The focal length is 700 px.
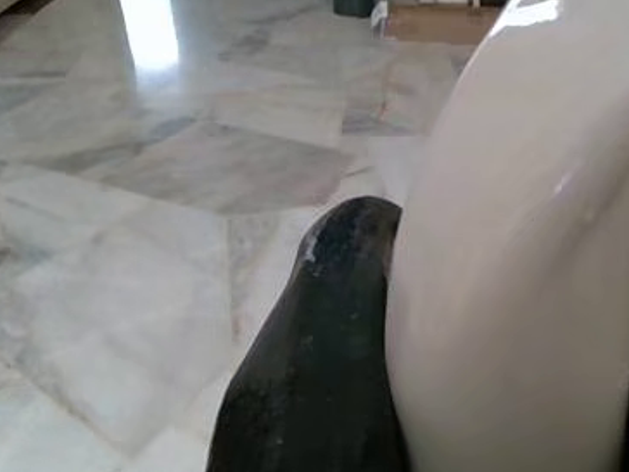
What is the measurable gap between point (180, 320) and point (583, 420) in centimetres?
101.1

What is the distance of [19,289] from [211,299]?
0.29 m

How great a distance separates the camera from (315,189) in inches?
51.06

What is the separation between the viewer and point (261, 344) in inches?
2.75

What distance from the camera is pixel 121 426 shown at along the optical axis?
90.6 cm

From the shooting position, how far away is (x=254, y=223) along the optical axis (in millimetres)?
1217

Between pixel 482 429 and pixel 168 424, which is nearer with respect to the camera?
pixel 482 429

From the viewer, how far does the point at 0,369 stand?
3.246ft

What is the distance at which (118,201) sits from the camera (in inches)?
50.78

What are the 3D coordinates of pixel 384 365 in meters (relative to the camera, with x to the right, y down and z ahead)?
(0.006, 0.012, 0.063)

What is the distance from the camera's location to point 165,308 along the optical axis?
1.06 m

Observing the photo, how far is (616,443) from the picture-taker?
59mm

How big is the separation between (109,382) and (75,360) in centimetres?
7.0

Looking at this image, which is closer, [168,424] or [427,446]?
[427,446]

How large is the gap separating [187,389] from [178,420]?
0.05 meters

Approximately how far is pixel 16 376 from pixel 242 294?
316 millimetres

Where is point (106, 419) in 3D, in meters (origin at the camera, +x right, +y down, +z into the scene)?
(-0.256, 0.228, 0.916)

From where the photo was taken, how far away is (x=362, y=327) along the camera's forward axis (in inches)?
2.61

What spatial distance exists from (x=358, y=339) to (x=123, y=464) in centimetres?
87.3

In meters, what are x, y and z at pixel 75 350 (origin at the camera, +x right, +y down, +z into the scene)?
(-0.323, 0.155, 1.008)
